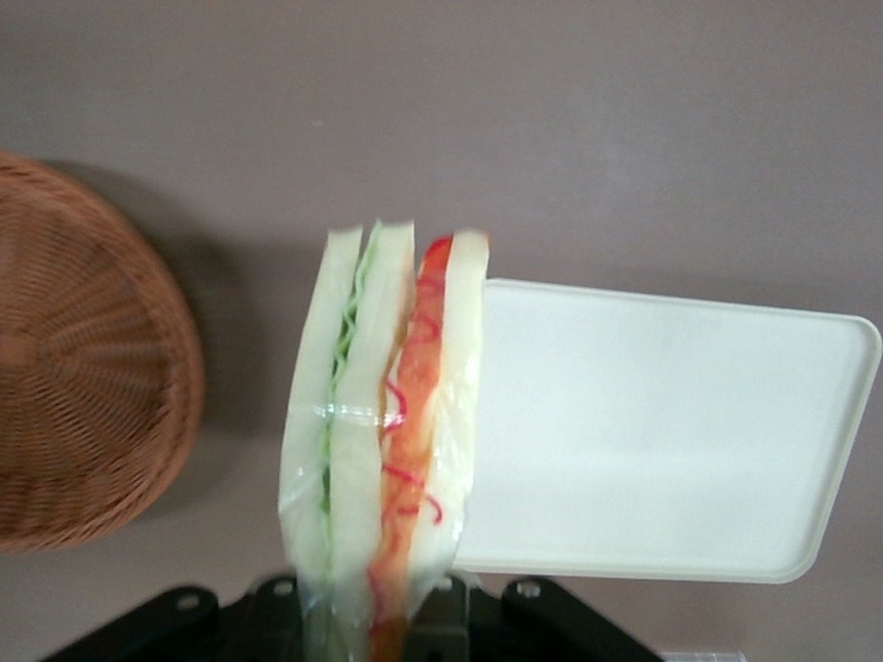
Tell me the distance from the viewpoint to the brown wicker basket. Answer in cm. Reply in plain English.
The depth of the brown wicker basket is 41.3 cm.

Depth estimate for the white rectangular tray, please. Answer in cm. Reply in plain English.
From the lens, the white rectangular tray is about 47.2 cm away.

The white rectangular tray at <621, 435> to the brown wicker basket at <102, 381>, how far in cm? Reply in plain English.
The actual distance between the white rectangular tray at <621, 435> and the brown wicker basket at <102, 381> is close to 42.9 cm.

